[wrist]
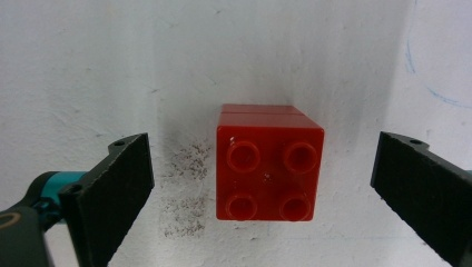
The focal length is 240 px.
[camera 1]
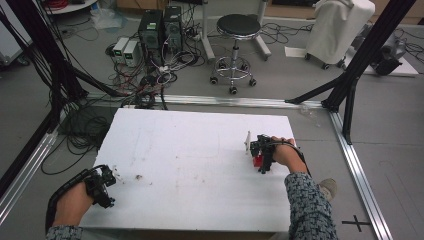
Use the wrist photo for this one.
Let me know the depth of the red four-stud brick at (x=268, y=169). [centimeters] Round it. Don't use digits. seven centimetres
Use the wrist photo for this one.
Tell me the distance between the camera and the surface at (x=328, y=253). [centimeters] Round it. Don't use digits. thirteen centimetres
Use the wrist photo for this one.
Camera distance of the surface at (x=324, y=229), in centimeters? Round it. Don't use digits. thirteen centimetres
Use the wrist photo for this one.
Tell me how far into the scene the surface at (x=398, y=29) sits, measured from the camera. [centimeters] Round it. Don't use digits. ten centimetres
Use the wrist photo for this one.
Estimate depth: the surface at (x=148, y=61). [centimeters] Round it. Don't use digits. ten centimetres
